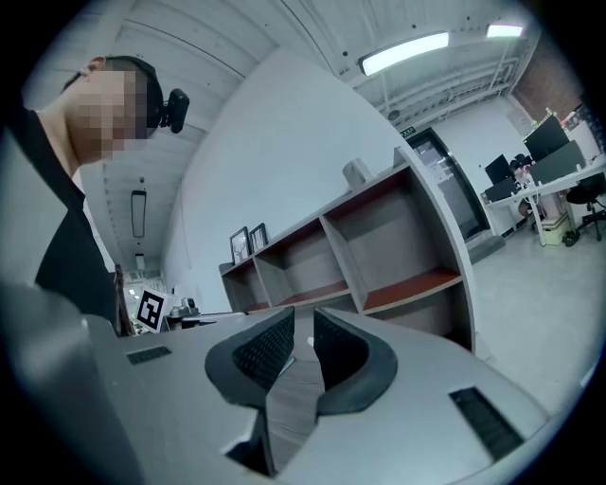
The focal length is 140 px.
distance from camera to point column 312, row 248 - 21.4 inches
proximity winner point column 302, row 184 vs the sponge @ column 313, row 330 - not in frame
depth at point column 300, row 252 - 22.5 inches
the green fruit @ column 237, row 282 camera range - can't see any green fruit
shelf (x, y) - column 401, row 286
